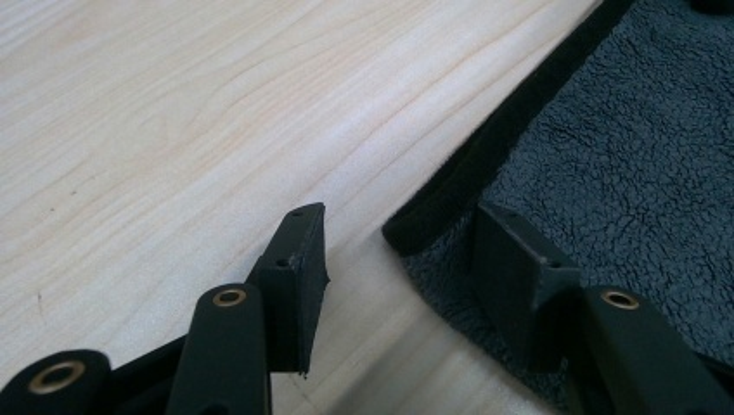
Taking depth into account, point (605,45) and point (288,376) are 165 millimeters apart.
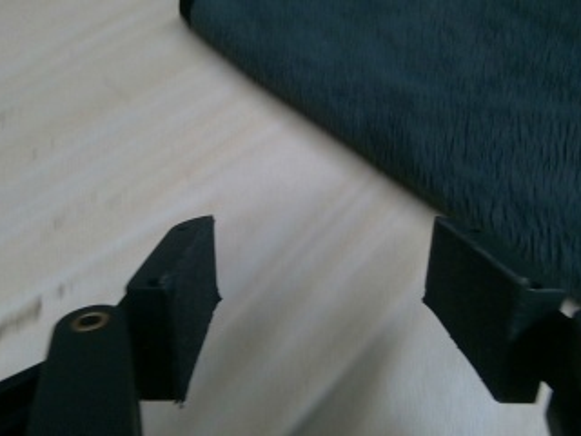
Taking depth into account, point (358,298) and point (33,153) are 132 millimeters apart.
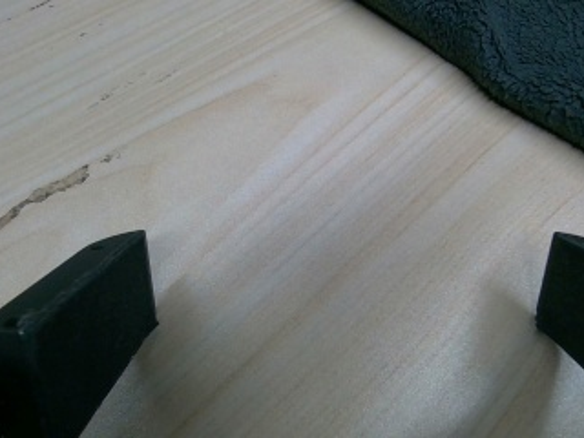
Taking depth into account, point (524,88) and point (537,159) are 24 millimeters apart.
